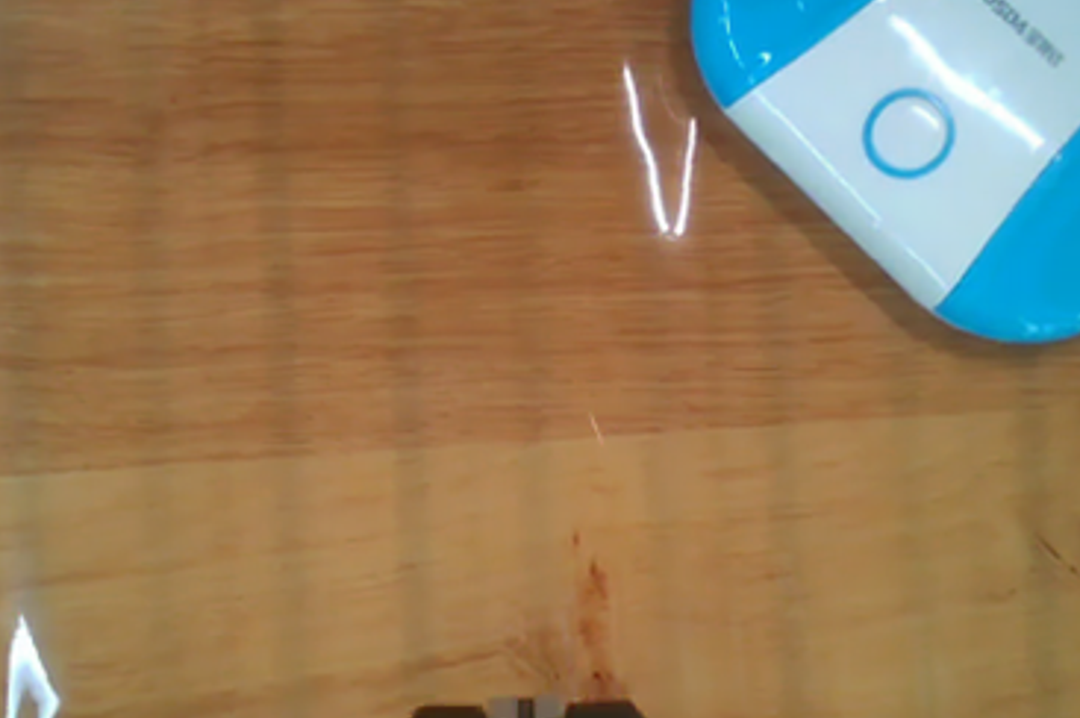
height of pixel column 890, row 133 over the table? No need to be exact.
Measured up from the table, pixel column 890, row 133 is at 1 inch.
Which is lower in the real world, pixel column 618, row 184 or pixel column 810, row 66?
The one that's lower is pixel column 618, row 184.
